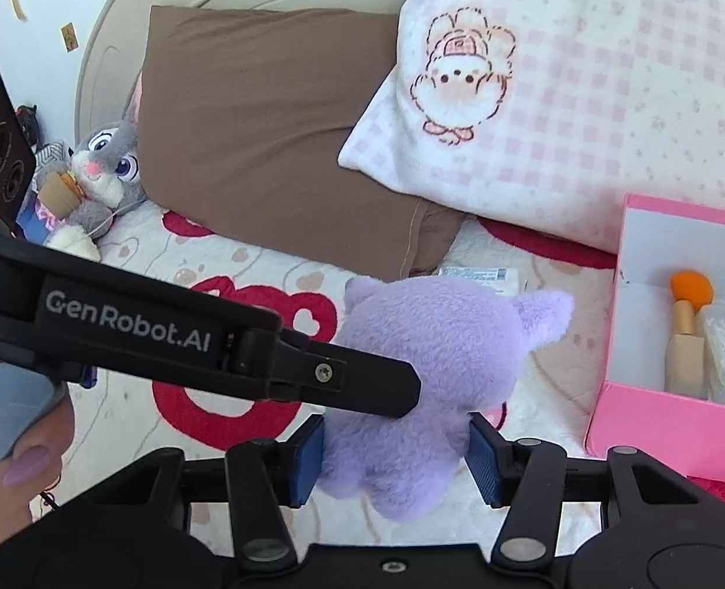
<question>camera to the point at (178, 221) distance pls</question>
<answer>28.8 inches</answer>
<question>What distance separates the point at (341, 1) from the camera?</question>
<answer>21.7 inches</answer>
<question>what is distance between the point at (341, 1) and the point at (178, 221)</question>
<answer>18.1 inches</answer>
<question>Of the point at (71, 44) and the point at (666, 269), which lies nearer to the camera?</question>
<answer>the point at (666, 269)</answer>
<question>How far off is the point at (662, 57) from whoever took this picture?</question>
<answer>12.3 inches</answer>
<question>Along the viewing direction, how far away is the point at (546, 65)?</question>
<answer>14.0 inches</answer>
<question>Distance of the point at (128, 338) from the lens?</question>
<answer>2.8 inches</answer>
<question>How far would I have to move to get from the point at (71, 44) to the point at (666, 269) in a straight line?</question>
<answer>56.9 inches</answer>
